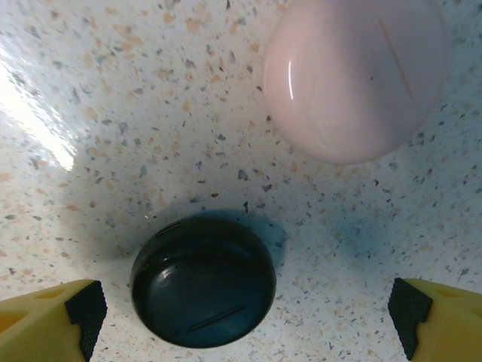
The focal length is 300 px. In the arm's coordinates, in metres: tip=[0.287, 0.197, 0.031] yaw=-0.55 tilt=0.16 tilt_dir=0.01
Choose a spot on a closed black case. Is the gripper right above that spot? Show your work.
Closed black case: pixel (204, 281)
Spot straight below the gripper: (245, 288)
Error right in the picture: about -0.013 m
Error up in the picture: about 0.004 m
Picture right, in the arm's axes = (cos(yaw), sin(yaw)) = (cos(-0.55), sin(-0.55)) = (0.853, -0.523)
Picture up, in the arm's axes = (-sin(yaw), cos(yaw)) = (0.523, 0.853)
Move = error right * picture right + error up * picture up = -0.013 * (0.853, -0.523) + 0.004 * (0.523, 0.853) = (-0.009, 0.010) m
Goal = tip + move = (0.287, 0.197) + (-0.009, 0.010) = (0.278, 0.207) m
Length of the move = sqrt((-0.009)^2 + 0.010^2) = 0.013 m
Lined up (within 0.02 m)? 0.013 < 0.02, so yes
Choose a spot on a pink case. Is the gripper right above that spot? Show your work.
Pink case: pixel (358, 75)
Spot straight below the gripper: (245, 288)
Error right in the picture: about 0.029 m
Error up in the picture: about 0.064 m
Picture right, in the arm's axes = (cos(yaw), sin(yaw)) = (cos(-0.55), sin(-0.55)) = (0.853, -0.523)
Picture up, in the arm's axes = (-sin(yaw), cos(yaw)) = (0.523, 0.853)
Move = error right * picture right + error up * picture up = 0.029 * (0.853, -0.523) + 0.064 * (0.523, 0.853) = (0.058, 0.039) m
Goal = tip + move = (0.287, 0.197) + (0.058, 0.039) = (0.345, 0.236) m
Length of the move = sqrt(0.058^2 + 0.039^2) = 0.070 m
Lined up (within 0.02 m)? 0.070 >= 0.02, so no
